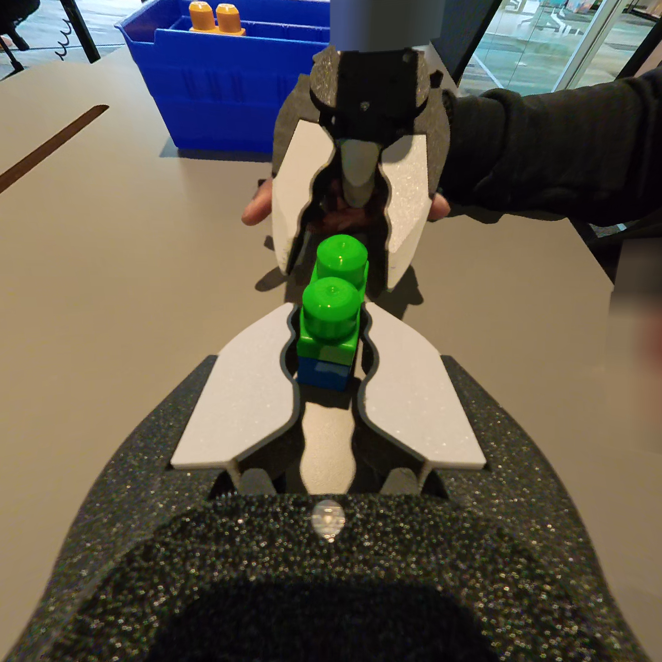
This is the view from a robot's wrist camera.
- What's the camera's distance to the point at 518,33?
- 3444 mm
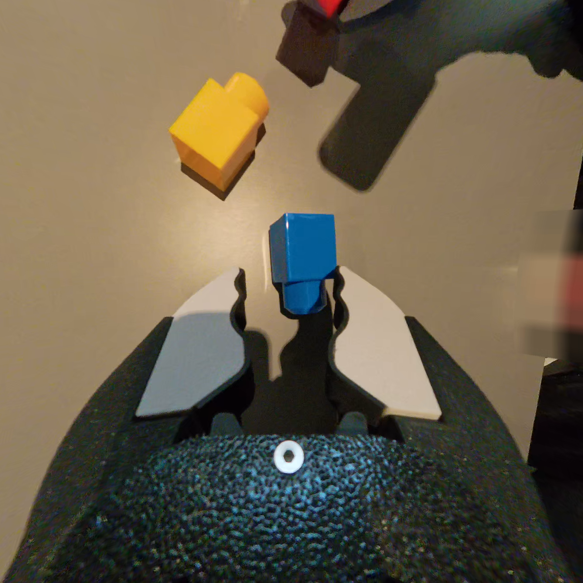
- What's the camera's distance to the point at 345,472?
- 48 mm
